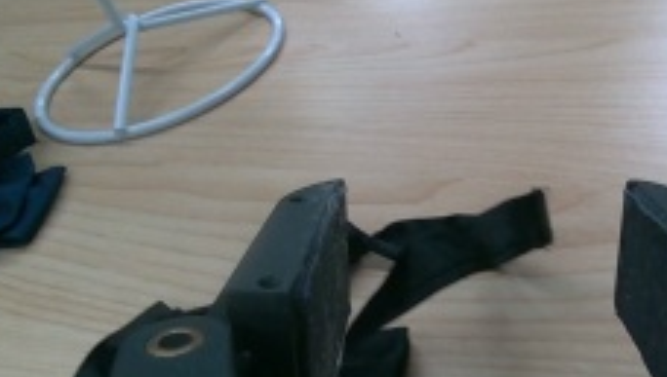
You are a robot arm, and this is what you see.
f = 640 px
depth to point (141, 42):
39.8 cm.
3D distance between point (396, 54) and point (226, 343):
25.5 cm.
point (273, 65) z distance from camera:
33.2 cm.
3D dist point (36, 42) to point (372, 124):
27.6 cm.
